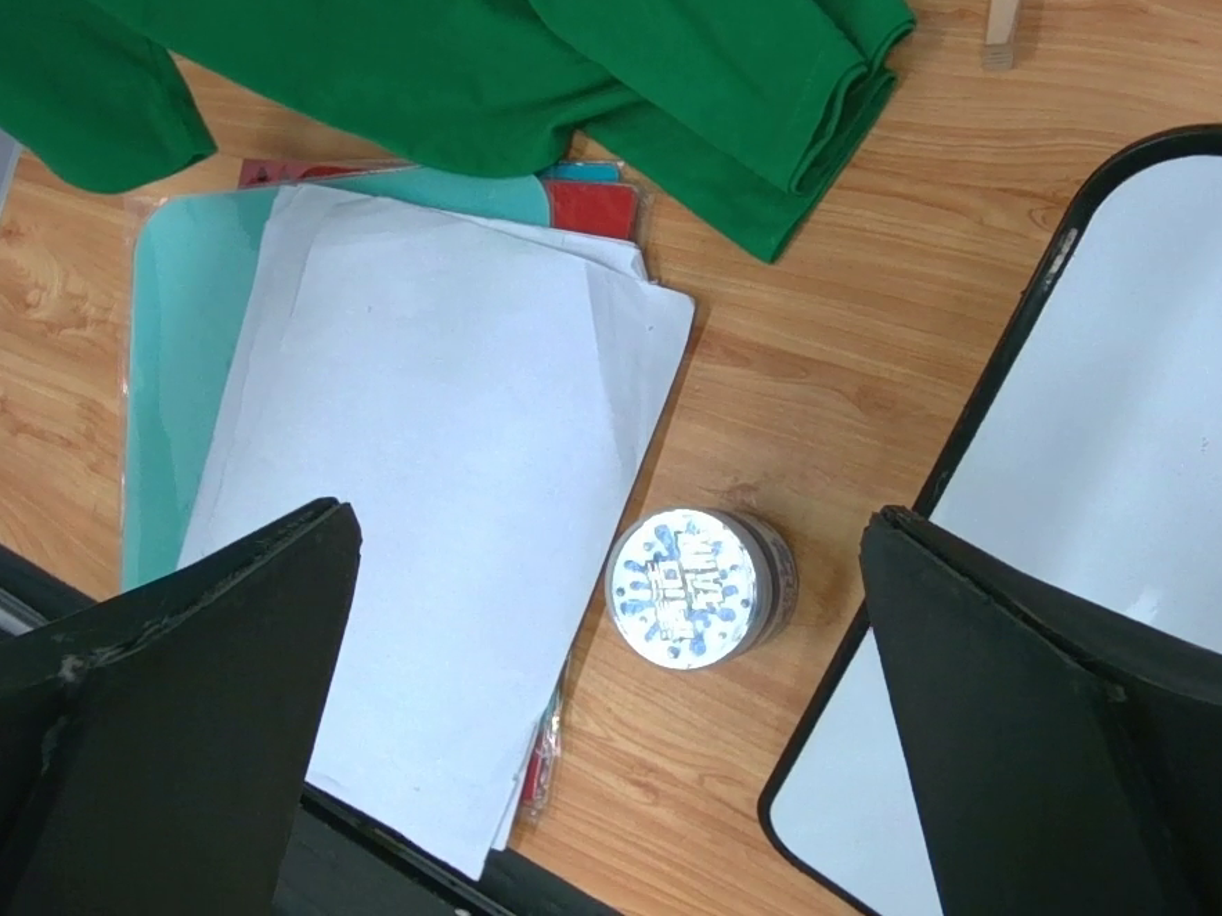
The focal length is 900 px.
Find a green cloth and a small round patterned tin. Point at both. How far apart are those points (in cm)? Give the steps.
Green cloth: pixel (454, 35), depth: about 42.9 cm
Small round patterned tin: pixel (700, 572), depth: about 34.7 cm
Gap in the image plane: about 26.8 cm
Depth gap = 42.9 - 34.7 = 8.2 cm
Distance = sqrt(gap in the image plane^2 + depth gap^2) = sqrt(26.8^2 + 8.2^2) = 28.0 cm
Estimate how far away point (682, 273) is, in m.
0.44
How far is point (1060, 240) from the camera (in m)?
0.20
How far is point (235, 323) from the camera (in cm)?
49.6
